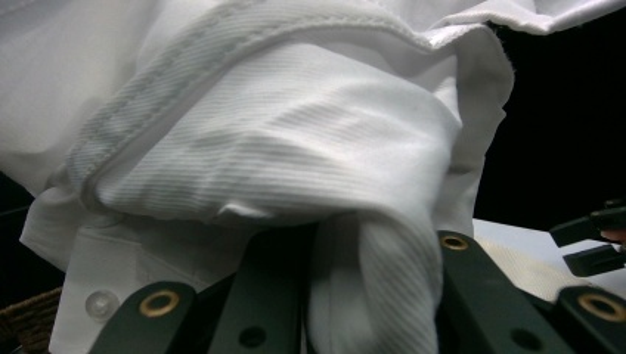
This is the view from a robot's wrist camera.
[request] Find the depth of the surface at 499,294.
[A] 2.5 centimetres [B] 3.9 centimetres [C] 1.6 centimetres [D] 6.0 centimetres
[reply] [D] 6.0 centimetres
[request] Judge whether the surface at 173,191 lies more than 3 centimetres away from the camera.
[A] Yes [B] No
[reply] [A] Yes
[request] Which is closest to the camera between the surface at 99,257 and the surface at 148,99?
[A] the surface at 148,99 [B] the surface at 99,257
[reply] [A] the surface at 148,99
